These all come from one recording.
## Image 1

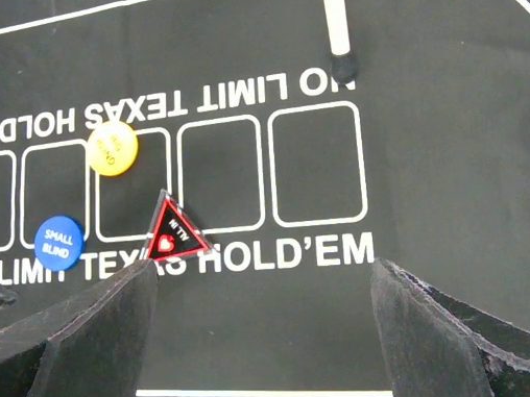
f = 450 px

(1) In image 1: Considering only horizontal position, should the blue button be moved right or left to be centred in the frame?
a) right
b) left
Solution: a) right
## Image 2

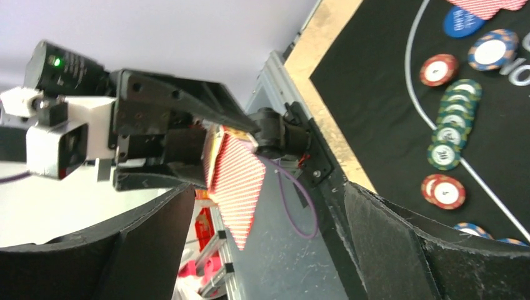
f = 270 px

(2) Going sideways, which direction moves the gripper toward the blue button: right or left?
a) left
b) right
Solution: b) right
